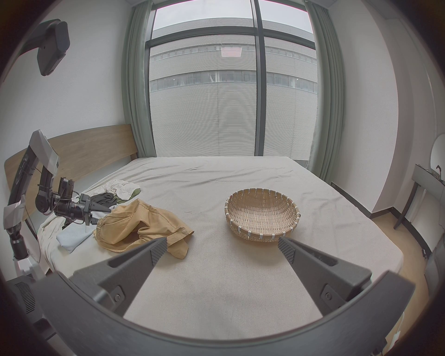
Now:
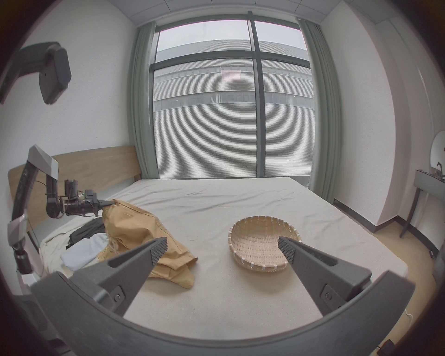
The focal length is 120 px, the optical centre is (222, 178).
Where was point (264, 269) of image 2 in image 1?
[261, 238]
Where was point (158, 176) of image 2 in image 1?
[155, 155]
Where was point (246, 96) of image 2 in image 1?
[247, 75]
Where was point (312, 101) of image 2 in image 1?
[315, 85]
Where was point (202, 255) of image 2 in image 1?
[198, 226]
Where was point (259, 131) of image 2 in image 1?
[258, 111]
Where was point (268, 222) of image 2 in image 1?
[266, 195]
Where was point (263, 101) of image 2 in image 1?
[265, 81]
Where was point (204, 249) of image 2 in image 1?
[200, 220]
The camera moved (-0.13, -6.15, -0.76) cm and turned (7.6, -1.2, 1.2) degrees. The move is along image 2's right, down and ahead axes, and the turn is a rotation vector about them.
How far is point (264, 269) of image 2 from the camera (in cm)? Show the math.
In image 1: (261, 238)
Lens distortion: too large to triangulate
Depth by eye ≈ 27.4 cm
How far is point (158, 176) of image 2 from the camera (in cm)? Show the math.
In image 1: (155, 155)
Lens distortion: too large to triangulate
Depth by eye ≈ 151.7 cm
